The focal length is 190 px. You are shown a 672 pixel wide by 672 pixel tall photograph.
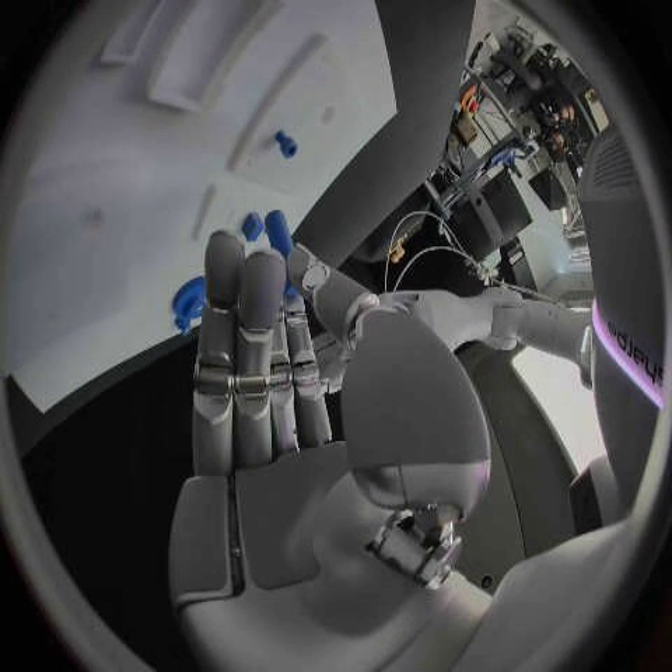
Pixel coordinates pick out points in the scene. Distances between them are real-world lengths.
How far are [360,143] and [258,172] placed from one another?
14.7 centimetres

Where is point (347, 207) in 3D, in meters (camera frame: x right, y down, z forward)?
(0.037, -0.211, 0.355)

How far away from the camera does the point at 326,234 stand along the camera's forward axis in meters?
0.396

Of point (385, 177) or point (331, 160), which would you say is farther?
point (385, 177)

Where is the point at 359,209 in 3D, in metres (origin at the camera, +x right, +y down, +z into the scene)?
(0.068, -0.234, 0.397)

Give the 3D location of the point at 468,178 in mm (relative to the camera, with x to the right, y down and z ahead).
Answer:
(785, -713, 755)

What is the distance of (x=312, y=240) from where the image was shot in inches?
14.59

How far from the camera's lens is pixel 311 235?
0.350 metres

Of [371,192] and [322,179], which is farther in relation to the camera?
[371,192]

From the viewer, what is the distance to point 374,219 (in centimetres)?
53.3

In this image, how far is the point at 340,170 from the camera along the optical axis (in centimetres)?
22.7

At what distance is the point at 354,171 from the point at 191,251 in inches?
9.90

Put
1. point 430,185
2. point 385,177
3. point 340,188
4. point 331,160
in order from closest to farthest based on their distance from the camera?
point 331,160, point 340,188, point 385,177, point 430,185

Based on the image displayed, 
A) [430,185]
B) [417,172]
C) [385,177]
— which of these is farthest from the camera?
[430,185]

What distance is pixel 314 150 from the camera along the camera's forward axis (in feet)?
0.536

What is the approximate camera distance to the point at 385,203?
0.482 metres

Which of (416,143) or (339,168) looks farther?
(416,143)

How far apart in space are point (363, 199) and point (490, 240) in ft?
3.370

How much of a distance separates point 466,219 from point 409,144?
3.258 feet

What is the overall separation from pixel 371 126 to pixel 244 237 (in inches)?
7.69

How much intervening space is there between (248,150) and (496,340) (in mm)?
459

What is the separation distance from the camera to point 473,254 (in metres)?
0.976

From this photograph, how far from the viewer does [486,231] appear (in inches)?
32.71
